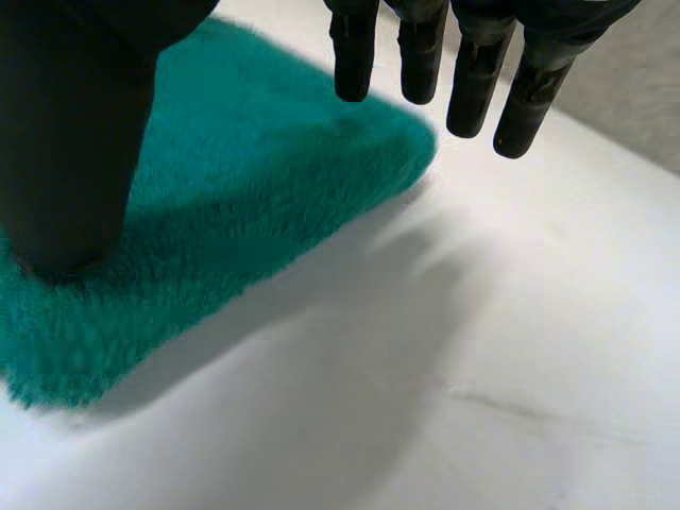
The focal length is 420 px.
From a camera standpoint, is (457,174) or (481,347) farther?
(457,174)

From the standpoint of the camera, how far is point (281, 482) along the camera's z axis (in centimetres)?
11.4

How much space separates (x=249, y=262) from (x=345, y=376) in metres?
0.06

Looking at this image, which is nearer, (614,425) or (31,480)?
(31,480)

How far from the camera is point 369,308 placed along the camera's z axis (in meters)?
0.17

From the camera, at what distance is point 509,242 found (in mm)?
245

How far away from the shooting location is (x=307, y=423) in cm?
12.9

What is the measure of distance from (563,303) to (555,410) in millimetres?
72

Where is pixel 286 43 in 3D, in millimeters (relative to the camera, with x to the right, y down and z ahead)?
(-48, -200, 400)

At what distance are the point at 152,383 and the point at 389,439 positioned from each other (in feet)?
0.25

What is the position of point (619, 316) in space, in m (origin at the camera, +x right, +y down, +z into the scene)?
(0.152, 0.035, 0.222)

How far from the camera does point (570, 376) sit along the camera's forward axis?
0.18 meters

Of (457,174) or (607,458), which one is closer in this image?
(607,458)

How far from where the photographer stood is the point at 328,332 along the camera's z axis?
0.16m

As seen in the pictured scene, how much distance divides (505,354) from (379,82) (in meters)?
0.30

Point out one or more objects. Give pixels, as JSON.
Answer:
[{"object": "green towel", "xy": [234, 181]}]

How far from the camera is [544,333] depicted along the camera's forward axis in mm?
193

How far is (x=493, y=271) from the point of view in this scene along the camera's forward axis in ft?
0.71
